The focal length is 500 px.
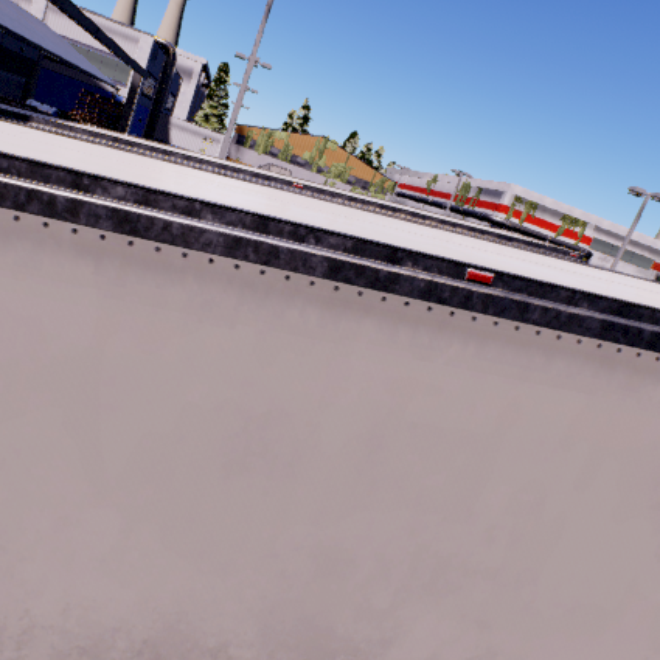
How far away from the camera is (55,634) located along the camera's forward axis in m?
2.74

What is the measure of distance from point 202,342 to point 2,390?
943mm

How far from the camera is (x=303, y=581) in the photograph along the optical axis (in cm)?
293

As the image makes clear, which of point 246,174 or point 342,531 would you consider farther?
point 246,174

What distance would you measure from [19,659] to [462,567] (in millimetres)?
2458

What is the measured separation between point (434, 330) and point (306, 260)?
744mm

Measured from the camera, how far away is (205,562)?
2.76 meters

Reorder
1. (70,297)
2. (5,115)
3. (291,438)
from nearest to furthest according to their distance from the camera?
(70,297)
(291,438)
(5,115)

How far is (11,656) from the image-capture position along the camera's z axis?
273cm

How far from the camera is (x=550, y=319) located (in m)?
2.63

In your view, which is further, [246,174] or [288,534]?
[246,174]

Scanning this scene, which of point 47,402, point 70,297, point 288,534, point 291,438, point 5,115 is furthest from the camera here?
point 5,115

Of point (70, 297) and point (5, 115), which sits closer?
point (70, 297)

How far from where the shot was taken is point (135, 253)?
6.94 ft

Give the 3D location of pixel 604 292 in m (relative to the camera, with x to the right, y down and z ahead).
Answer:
(1.61, -0.25, 3.11)

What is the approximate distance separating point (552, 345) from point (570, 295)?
0.27 metres

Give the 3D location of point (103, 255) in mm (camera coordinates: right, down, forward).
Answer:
(-1008, -333, 2089)

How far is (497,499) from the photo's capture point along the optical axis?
2.99 m

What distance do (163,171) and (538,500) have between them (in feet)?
10.1

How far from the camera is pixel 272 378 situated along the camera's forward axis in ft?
8.07

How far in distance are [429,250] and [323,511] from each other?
1517mm

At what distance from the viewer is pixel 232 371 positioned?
241 cm

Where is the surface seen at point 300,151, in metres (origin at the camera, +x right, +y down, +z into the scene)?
(-4.30, -25.28, 67.11)
